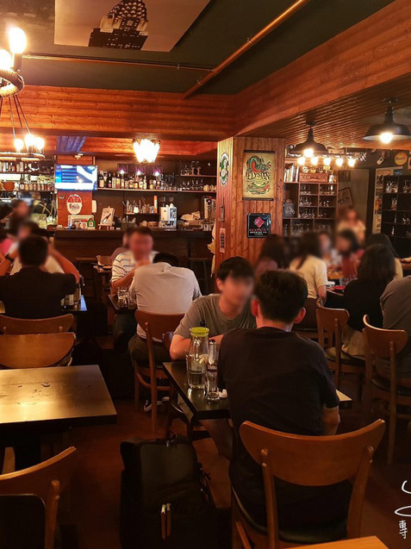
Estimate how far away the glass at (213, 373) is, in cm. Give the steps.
Endpoints: (210, 339), (212, 401)
Physical size ≈ 24.6 cm
Apparent size = √((212 - 210)² + (401 - 339)²) = 62 px
Focal length ≈ 550 px
Distance = focal length · physical size / apparent size = 550 · 24.6 / 62 = 218.2 cm
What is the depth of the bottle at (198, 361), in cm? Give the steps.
Endpoints: (199, 326), (193, 389)
Physical size ≈ 27.5 cm
Apparent size = √((199 - 193)² + (389 - 326)²) = 63 px
Distance = focal length · physical size / apparent size = 550 · 27.5 / 63 = 240.1 cm
